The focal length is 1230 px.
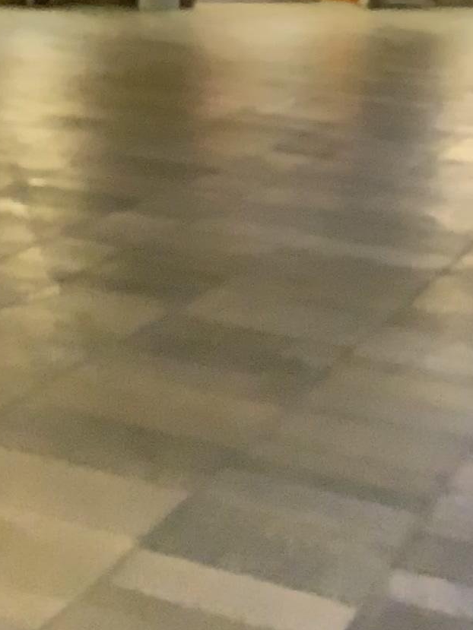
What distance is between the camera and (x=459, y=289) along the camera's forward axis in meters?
3.89

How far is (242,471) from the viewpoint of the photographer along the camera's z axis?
2673 millimetres

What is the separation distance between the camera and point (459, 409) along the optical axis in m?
3.01

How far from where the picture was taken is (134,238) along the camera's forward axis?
431 cm

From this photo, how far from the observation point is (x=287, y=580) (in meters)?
2.24

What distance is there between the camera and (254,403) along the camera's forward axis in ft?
9.87

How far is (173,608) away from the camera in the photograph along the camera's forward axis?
2.14 meters

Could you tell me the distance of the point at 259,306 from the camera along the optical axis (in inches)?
145

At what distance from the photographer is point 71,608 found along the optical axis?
6.99 feet
